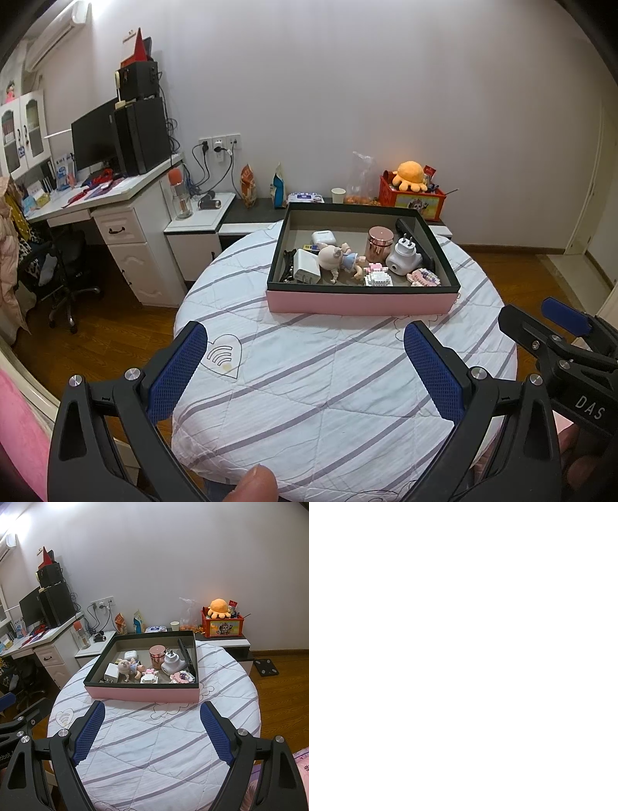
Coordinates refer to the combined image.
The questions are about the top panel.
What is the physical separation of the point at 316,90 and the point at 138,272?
1.316 m

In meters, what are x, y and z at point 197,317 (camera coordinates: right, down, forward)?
(-0.161, 0.095, 0.330)

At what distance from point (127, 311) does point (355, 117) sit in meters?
1.763

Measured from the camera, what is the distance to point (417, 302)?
31.3 centimetres

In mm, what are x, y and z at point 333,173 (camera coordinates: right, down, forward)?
(169, -451, 1273)

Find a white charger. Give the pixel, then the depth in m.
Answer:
(305, 267), 0.370 m

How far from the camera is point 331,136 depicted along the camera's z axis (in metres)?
1.144

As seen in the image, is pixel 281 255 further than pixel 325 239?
No

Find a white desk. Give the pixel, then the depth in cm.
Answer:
(116, 204), 79.3 cm

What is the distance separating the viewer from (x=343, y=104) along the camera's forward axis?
1038 millimetres

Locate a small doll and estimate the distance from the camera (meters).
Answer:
[338,260], 0.376 meters

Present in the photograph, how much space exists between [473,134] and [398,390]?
4.966 ft

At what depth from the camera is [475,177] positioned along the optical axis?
1207 mm

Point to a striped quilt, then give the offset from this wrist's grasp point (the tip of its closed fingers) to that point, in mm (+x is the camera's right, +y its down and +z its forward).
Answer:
(328, 386), offset (31, 123, 121)

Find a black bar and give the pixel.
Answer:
[417,241]

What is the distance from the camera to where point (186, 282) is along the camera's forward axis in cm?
131.3

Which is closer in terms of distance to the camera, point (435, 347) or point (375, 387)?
point (435, 347)

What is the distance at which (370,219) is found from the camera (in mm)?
497

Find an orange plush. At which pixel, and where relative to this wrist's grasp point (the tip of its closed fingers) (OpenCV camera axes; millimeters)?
(412, 175), offset (549, -429, 940)

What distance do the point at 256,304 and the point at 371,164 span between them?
989mm

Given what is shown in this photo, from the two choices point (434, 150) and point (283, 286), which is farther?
point (434, 150)

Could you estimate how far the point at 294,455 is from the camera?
183mm

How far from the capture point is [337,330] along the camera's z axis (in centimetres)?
31.9
